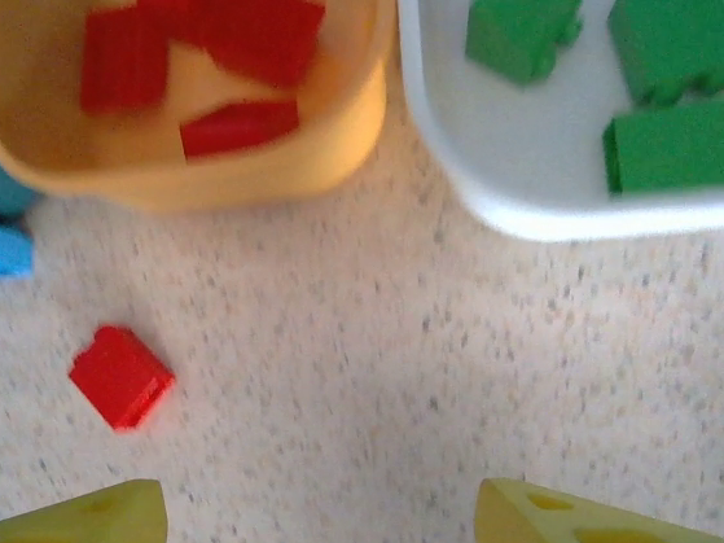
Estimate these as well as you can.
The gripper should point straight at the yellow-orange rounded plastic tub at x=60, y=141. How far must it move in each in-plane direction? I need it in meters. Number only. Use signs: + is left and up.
0.114, 0.043
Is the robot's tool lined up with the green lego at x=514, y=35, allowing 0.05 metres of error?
no
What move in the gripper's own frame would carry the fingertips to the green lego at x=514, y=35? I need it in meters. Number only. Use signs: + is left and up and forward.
-0.073, 0.083, 0.145
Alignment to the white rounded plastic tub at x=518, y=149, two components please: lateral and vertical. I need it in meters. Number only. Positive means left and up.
-0.080, 0.043
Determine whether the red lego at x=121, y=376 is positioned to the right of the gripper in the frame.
no
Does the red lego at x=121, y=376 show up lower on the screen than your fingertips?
no
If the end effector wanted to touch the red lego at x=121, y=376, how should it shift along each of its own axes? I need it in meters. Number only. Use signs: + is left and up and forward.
0.086, -0.050, 0.120
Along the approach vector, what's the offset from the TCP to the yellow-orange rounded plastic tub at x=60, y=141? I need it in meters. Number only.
0.166
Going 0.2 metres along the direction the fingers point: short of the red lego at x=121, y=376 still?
no
